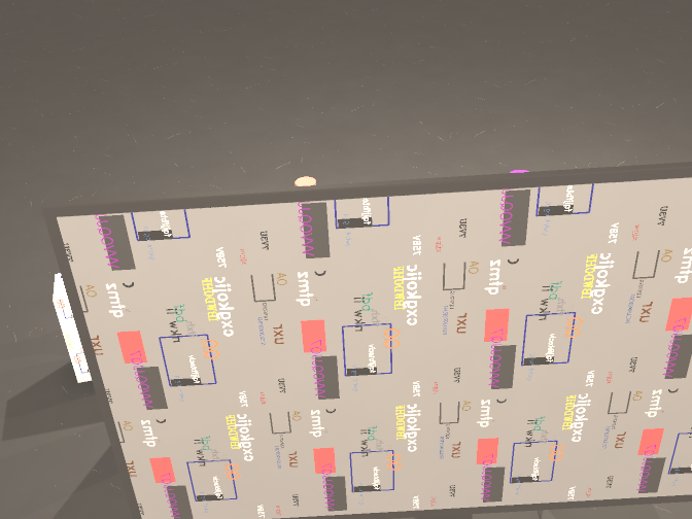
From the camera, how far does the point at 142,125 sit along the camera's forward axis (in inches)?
69.91

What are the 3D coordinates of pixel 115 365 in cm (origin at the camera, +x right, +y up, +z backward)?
(-19.1, -8.7, -70.1)

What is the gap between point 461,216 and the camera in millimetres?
632

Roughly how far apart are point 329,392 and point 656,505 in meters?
0.44

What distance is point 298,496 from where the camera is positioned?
2.639 ft

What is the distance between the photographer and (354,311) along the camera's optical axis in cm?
67.9

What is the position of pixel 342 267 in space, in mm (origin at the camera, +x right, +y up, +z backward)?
(-3, -6, -653)

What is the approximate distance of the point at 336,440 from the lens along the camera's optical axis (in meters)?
0.76

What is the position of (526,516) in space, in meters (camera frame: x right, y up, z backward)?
(0.194, -0.276, -0.917)

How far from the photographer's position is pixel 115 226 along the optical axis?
0.62 m

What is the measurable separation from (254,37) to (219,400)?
62.87 inches

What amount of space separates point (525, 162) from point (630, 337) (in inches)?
35.50

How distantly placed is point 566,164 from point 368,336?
973mm

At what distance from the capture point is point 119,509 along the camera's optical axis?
0.96m

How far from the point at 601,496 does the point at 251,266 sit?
424 millimetres

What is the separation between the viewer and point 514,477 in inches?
31.52

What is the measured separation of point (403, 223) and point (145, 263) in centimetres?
19.7

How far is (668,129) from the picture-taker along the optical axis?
164.9 cm
